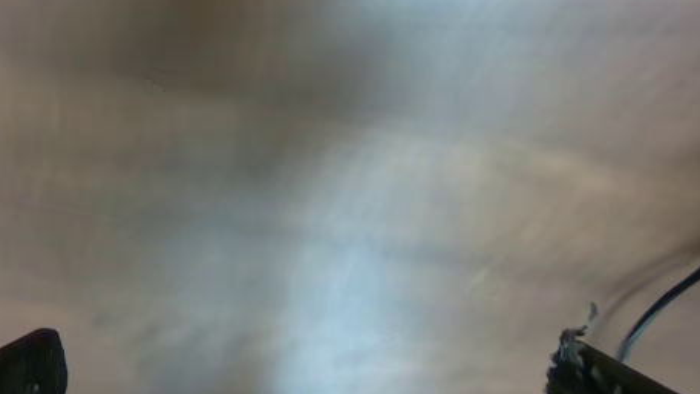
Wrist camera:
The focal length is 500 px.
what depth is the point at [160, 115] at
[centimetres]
27.3 centimetres.
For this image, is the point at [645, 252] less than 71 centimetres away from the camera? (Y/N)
Y.
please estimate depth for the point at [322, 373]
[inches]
13.8 inches.
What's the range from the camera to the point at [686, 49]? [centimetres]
27.2 centimetres.
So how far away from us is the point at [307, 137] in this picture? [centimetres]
28.2 centimetres.
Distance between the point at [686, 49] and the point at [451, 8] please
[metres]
0.128 metres.
